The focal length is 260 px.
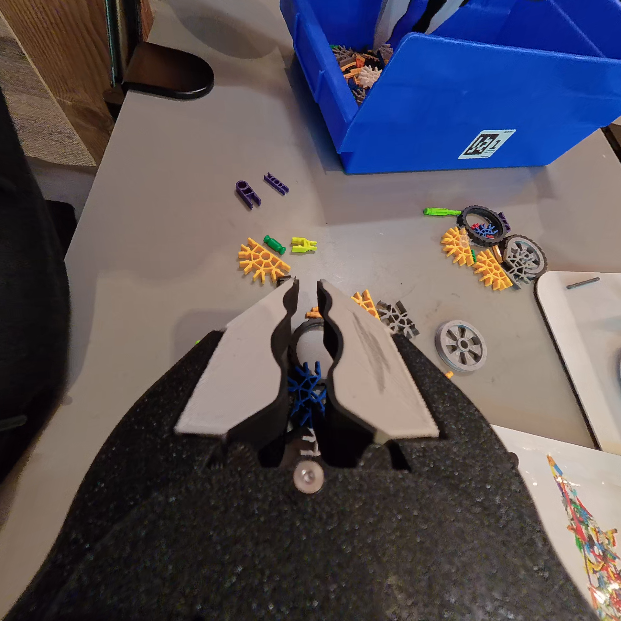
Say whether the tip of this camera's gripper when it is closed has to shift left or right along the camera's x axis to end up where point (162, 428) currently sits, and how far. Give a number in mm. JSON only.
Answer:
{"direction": "left", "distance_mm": 37}

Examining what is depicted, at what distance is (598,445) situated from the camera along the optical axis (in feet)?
0.630

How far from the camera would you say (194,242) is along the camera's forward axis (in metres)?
0.186

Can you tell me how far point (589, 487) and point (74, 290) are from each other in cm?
35.5

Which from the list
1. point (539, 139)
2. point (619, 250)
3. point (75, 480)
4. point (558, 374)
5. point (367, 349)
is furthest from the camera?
point (619, 250)

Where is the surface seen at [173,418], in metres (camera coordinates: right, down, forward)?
(-0.035, 0.027, 0.066)

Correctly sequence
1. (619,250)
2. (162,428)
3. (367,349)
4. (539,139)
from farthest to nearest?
(619,250) → (539,139) → (367,349) → (162,428)

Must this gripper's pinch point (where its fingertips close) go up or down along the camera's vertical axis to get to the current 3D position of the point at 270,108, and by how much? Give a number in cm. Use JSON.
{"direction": "up", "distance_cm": 18.0}

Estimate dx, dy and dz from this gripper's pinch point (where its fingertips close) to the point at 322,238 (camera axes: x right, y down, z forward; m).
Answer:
(0.009, -0.043, 0.057)

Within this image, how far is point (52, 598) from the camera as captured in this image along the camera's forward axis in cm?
4.0

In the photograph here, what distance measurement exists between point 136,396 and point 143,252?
0.307 ft

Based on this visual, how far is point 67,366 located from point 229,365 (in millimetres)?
127

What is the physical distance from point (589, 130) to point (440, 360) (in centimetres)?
28.6

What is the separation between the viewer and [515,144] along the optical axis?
0.251 metres

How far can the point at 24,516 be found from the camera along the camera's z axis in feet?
0.393

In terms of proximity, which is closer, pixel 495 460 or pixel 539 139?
pixel 495 460

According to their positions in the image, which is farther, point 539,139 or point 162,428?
point 539,139

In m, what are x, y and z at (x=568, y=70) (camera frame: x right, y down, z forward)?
(0.181, -0.169, 0.183)

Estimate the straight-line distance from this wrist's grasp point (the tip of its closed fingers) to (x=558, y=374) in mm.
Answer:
214

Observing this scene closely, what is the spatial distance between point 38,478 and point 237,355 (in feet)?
0.434

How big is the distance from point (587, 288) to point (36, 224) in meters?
0.420

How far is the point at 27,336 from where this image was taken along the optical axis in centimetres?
12.8

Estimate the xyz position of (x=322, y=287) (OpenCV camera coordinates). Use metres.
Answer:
(0.006, -0.011, 0.126)

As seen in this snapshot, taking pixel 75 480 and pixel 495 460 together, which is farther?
pixel 75 480

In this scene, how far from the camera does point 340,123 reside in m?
0.196

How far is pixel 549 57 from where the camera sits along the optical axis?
0.171 metres

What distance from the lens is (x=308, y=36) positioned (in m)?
0.217
